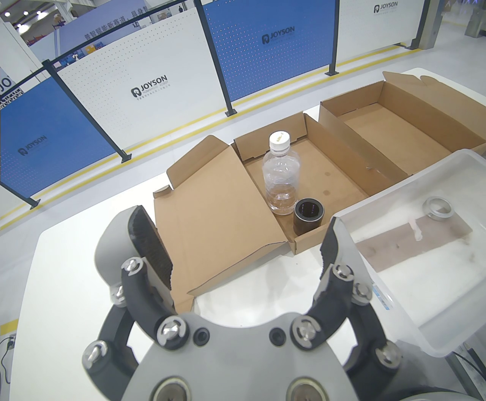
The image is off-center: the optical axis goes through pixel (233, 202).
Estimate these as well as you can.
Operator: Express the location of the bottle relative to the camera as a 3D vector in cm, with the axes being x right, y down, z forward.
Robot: 6.8, -6.6, 29.6
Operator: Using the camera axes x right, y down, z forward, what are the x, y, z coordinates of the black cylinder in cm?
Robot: 12.8, 0.5, 33.8
